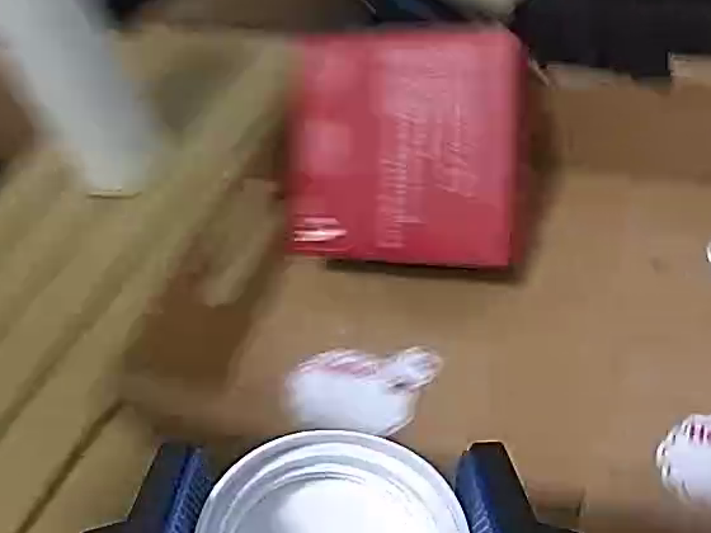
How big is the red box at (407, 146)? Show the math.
Actual size ≈ 10.7 cm
Edge pixels: (402, 263), (413, 28)
Size in pixels = √((413 − 402)² + (263 − 28)²) = 235 px
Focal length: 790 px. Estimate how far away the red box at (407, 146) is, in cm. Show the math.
Distance from the camera = focal length × actual size ÷ size in pixels = 790 × 10.7 ÷ 235 = 36.0 cm
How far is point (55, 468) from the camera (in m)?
0.369
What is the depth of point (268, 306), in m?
0.392
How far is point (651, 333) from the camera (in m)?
0.319
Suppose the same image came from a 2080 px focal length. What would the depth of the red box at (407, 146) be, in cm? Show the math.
Distance from the camera = focal length × actual size ÷ size in pixels = 2080 × 10.7 ÷ 235 = 94.7 cm
